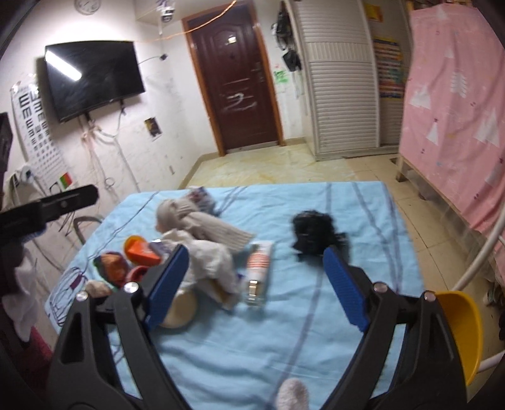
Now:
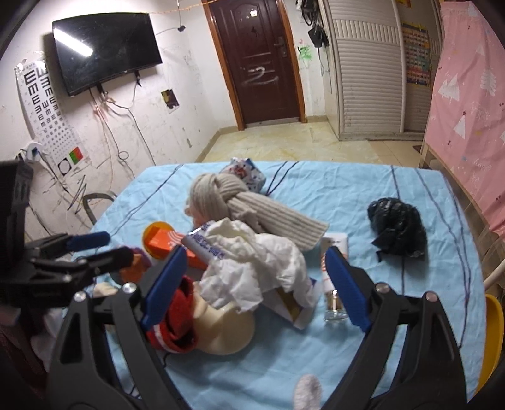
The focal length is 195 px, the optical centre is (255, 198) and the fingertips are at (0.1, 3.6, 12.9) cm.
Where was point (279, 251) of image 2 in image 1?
[207, 250]
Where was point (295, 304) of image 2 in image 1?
[221, 289]
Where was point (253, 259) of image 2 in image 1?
[190, 255]
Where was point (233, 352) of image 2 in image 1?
[180, 326]
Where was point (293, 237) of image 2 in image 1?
[225, 243]
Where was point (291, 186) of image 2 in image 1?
[237, 206]
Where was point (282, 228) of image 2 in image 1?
[218, 237]
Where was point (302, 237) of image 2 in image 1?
[232, 243]
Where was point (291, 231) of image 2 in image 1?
[224, 239]
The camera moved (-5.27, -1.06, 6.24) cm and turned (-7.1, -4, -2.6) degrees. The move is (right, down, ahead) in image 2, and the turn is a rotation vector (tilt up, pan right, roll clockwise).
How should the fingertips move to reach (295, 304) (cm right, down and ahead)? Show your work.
Same point in image 1: (221, 289)
Lens distortion: too large to triangulate
Estimated depth: about 12.6 cm
Right of the camera: about 2.9 cm
Down from the camera: about 7.7 cm
From the fingertips = (right, down, depth) - fingertips = (2.9, 7.7, 12.6) - (0.1, 3.6, 12.9) = (2.8, 4.1, -0.3) cm
Would closing now pinch that exact spot? no
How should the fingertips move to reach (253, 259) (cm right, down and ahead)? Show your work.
Same point in image 1: (190, 255)
Lens distortion: too large to triangulate
Estimated depth: about 12.5 cm
Right of the camera = (x - centre x) * depth / focal length = (253 - 255) * 12.5 / 195 = -0.1 cm
Down from the camera = (y - centre y) * depth / focal length = (259 - 198) * 12.5 / 195 = 3.9 cm
From the fingertips = (right, down, depth) - fingertips = (-0.1, 3.9, 12.5) - (0.1, 3.6, 12.9) = (-0.2, 0.3, -0.4) cm
Would closing now pinch that exact spot? yes
